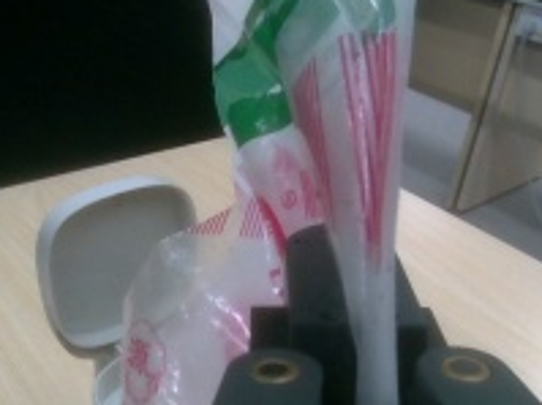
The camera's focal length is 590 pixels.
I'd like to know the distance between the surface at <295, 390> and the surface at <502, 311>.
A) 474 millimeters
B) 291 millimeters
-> A) 474 millimeters
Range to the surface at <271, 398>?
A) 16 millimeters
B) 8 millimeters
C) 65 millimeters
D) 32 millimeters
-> C) 65 millimeters
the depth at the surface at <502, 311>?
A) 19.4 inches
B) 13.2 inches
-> A) 19.4 inches
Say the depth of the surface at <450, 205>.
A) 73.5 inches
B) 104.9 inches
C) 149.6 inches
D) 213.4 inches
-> A) 73.5 inches
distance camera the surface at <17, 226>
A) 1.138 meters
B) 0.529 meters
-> B) 0.529 meters
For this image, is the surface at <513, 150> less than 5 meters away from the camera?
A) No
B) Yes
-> B) Yes
